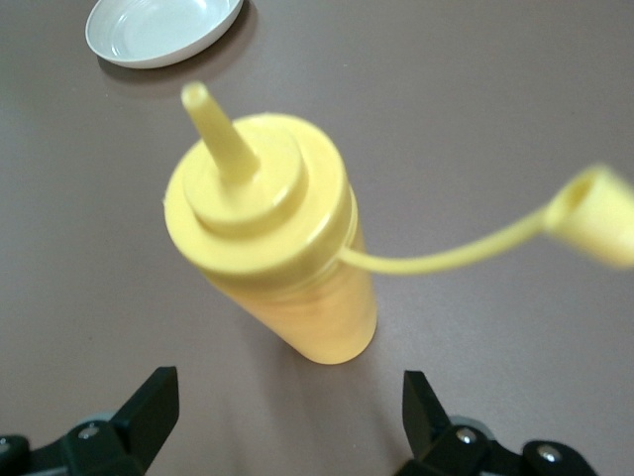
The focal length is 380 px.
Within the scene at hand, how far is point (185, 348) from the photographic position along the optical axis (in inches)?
10.85

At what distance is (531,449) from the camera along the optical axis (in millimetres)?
97

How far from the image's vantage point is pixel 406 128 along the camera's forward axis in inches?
12.80

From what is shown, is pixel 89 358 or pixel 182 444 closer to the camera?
pixel 182 444

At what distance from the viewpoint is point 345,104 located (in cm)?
35.1

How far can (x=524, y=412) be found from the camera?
0.717ft

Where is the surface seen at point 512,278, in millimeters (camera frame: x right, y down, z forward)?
(128, 26, 253)

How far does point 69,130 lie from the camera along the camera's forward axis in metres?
0.412

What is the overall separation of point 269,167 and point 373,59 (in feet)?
1.009

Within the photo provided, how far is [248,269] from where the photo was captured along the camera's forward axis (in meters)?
0.110

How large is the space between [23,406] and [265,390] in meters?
0.187

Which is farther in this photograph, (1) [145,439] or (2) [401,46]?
(2) [401,46]

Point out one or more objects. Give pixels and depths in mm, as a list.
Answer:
- yellow bottle (287, 258): 110 mm

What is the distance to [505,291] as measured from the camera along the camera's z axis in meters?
0.251

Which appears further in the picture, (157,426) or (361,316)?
(361,316)

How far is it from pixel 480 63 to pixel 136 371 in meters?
0.382

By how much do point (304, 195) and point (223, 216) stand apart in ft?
0.080

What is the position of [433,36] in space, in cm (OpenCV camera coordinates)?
(11.1, -19.8, 37.1)
